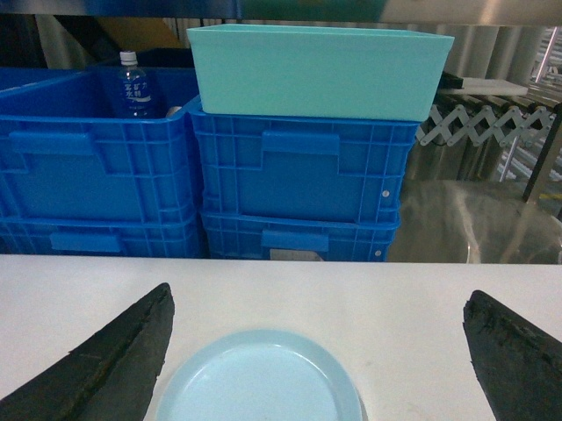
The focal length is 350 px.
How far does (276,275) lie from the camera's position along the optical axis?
0.514m

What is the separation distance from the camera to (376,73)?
0.429 metres

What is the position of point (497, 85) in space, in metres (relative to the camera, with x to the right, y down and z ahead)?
(0.963, -0.610, 1.598)

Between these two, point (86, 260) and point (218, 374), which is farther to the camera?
point (86, 260)

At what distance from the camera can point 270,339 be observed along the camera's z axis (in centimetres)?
40.2

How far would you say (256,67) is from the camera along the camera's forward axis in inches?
17.00

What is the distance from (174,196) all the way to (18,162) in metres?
0.213

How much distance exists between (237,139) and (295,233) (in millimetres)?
169

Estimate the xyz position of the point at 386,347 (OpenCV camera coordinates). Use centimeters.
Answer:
(11.5, 14.9, 40.3)

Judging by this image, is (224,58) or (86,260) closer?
(224,58)

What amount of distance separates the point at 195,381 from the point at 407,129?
0.400 m

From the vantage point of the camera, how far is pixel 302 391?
13.88 inches

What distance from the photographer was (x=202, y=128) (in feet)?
1.600

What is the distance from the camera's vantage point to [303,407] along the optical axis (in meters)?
0.339

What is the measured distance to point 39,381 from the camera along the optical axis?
0.064 metres

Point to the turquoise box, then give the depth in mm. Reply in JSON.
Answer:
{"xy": [315, 70], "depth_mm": 429}

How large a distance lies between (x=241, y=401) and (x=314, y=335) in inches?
4.53

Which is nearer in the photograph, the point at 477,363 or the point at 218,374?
the point at 477,363
